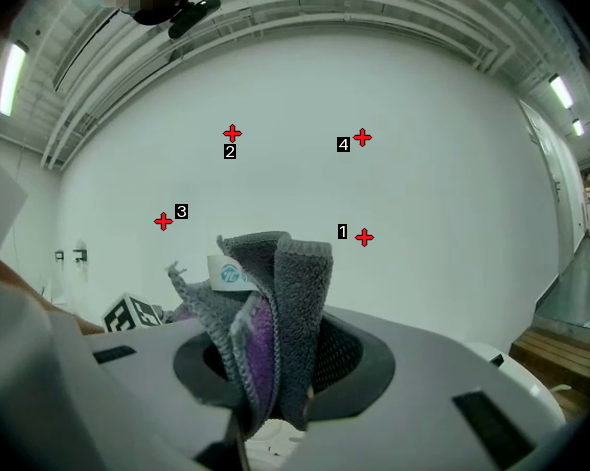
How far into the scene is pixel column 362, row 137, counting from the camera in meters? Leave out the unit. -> 0.554
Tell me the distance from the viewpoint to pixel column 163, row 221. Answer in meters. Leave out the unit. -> 0.605
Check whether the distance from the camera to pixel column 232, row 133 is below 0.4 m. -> no
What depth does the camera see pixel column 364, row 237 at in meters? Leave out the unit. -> 0.532
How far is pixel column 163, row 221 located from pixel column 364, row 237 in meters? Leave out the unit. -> 0.866
